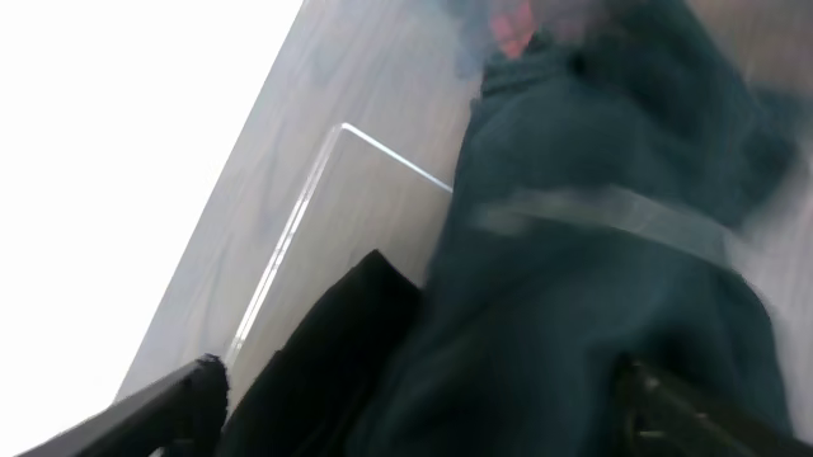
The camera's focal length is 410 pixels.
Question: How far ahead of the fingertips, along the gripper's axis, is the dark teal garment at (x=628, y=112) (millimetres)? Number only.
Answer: 80

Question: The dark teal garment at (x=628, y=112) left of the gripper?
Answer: no

